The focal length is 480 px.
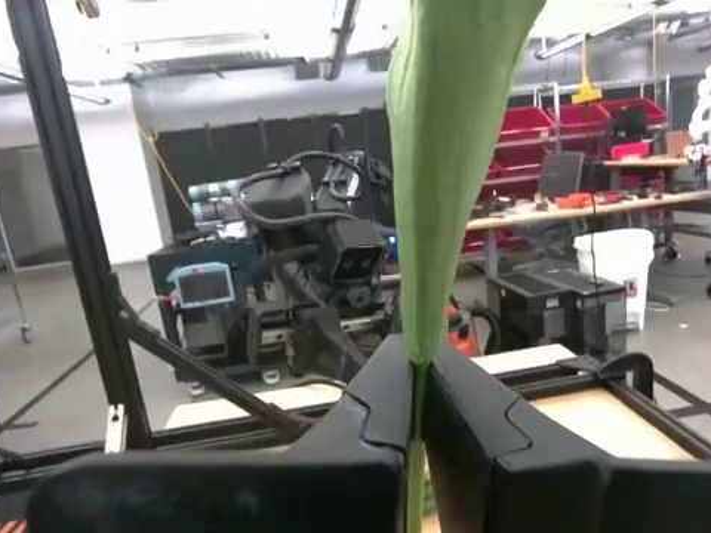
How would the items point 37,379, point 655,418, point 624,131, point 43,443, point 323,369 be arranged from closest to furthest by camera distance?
point 323,369
point 655,418
point 43,443
point 37,379
point 624,131

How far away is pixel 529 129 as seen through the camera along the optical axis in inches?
168.19

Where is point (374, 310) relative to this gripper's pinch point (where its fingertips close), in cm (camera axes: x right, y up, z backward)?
(0.2, -1.9, -31.4)

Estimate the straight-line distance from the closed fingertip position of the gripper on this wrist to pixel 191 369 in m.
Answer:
0.638

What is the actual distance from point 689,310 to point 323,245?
137.02 inches

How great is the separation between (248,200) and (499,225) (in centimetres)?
279.8

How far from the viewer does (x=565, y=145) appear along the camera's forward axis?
4339 millimetres

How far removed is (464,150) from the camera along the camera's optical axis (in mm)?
77

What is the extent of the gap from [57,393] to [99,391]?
0.311m

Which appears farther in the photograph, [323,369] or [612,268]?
[612,268]

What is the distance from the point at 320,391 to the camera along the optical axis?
0.849 metres

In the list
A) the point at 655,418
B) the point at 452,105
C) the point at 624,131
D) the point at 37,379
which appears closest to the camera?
the point at 452,105

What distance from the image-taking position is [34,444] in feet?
8.047

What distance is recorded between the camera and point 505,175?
416.7 centimetres

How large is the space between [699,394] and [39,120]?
2616 mm

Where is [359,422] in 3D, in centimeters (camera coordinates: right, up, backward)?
(0.1, -2.1, -6.5)

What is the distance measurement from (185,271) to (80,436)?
0.982 m

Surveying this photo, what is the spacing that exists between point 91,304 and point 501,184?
12.933ft

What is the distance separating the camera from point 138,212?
4.697m

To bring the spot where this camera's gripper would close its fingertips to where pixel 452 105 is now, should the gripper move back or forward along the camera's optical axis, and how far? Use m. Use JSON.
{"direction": "back", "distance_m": 0.035}

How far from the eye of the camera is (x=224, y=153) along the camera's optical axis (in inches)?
182.05

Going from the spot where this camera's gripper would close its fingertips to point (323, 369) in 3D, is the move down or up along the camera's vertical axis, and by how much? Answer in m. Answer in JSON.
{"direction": "down", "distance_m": 0.063}

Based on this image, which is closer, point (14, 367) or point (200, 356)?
point (200, 356)

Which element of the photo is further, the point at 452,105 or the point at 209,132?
the point at 209,132

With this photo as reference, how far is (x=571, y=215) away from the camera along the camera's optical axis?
3042 mm

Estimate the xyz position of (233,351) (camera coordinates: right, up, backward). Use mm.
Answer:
(-720, -504, -2854)

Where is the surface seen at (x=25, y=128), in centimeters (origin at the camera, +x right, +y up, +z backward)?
(-289.0, 121.6, -427.8)
